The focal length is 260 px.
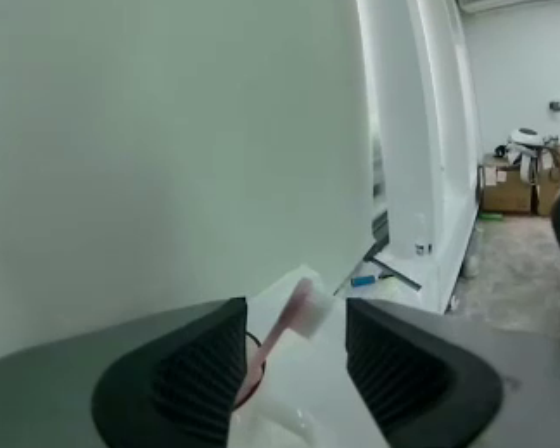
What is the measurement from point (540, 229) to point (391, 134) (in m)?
2.08

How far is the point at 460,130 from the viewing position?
5.119 ft

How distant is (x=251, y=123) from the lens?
52.4 cm

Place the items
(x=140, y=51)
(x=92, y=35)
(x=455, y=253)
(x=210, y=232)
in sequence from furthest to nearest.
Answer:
(x=455, y=253) → (x=210, y=232) → (x=140, y=51) → (x=92, y=35)

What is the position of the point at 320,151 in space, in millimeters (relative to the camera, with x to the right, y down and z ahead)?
(120, -213, 739)

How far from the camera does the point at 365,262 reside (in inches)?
41.24

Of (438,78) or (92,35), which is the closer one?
(92,35)

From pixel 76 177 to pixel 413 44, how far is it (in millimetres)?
1100

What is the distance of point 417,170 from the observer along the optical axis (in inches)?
37.22

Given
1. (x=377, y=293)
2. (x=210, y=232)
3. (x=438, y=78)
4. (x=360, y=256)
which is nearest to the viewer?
(x=210, y=232)

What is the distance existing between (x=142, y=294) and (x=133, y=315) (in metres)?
0.04

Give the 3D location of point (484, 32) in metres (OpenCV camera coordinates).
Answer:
(2.895, -2.584, 2.388)

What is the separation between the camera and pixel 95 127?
1.026 ft

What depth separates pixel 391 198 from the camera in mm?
1060

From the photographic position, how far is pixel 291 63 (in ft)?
1.92

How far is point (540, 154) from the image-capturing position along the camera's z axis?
1.77 m

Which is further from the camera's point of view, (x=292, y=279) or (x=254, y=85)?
(x=254, y=85)

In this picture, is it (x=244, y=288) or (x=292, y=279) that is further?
(x=244, y=288)

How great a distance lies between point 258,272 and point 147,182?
0.31m

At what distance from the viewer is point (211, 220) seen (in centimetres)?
48.7

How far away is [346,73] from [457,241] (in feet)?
3.71

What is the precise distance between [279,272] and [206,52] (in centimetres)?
51.9

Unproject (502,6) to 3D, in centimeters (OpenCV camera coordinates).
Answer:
(310.5, -289.1, 207.2)
